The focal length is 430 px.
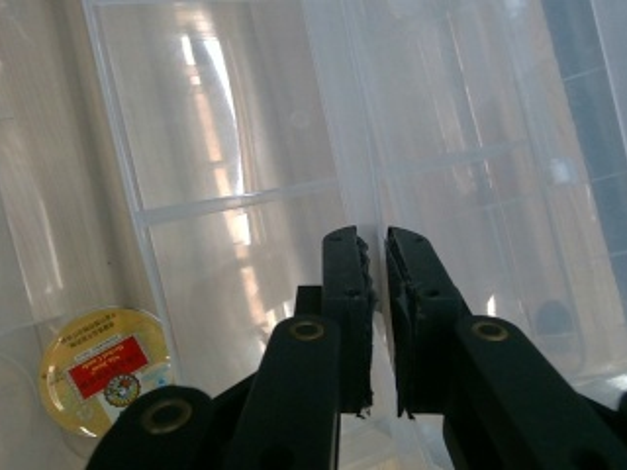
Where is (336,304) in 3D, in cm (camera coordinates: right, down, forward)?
(0.4, 1.3, 8.0)

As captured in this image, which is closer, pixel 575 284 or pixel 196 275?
pixel 196 275

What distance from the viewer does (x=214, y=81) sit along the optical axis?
29.4cm

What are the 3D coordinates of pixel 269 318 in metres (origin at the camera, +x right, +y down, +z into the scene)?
(-0.029, 0.056, 0.289)

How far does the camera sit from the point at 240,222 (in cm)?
28.9

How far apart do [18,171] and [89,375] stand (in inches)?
4.96

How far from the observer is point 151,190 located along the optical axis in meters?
0.28

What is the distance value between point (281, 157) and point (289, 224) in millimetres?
48

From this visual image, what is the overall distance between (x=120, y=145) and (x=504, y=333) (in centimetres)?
26.3

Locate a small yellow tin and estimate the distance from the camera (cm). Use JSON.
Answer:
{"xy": [104, 371], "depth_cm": 23.3}

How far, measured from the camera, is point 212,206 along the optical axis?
28.5cm

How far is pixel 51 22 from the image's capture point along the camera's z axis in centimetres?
26.8

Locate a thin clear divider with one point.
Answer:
[351, 147]

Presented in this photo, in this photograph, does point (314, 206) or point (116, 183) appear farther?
point (314, 206)

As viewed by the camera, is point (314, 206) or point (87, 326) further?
point (314, 206)

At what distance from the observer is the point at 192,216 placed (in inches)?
11.06

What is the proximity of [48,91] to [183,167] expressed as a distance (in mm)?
89

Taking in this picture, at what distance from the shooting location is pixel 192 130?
0.29 meters

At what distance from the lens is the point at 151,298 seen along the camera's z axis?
270mm
